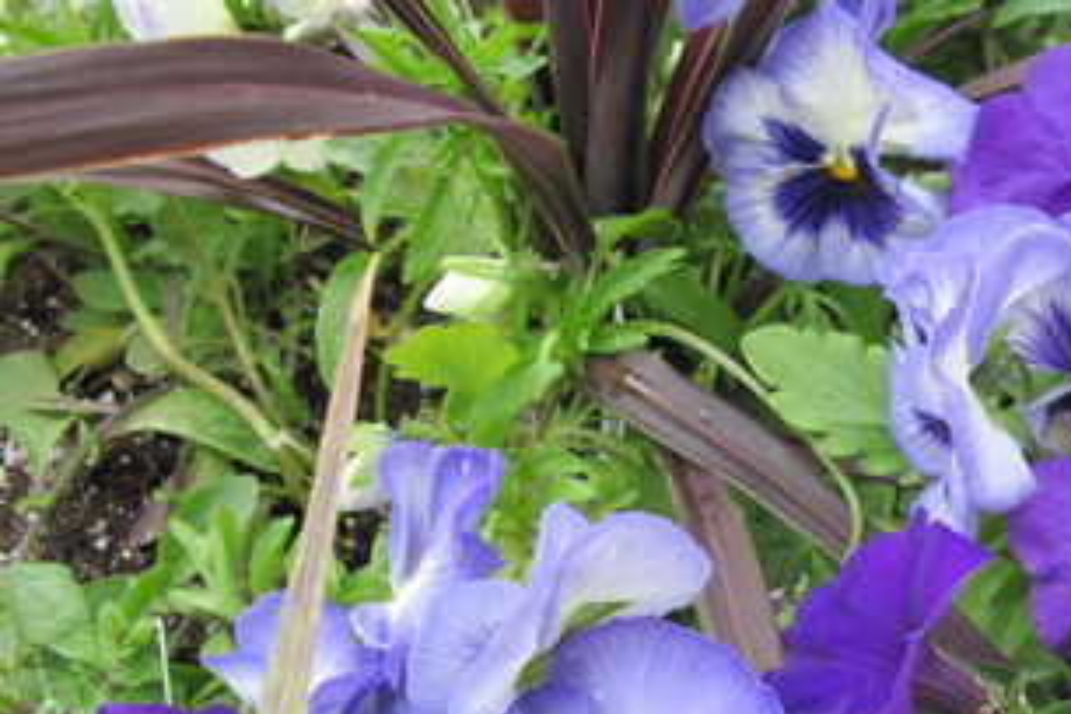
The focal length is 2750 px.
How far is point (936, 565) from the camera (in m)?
0.457
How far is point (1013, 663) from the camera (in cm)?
50.4
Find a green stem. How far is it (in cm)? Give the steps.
Location: (187, 365)
Opposite edges: (78, 201), (299, 495)
Apparent size = √((299 - 78)² + (495 - 201)²) = 368 px
Actual size ≈ 8.2 cm
Distance = focal length × actual size / apparent size = 2750 × 8.2 / 368 = 61.3 cm
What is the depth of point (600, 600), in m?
0.456
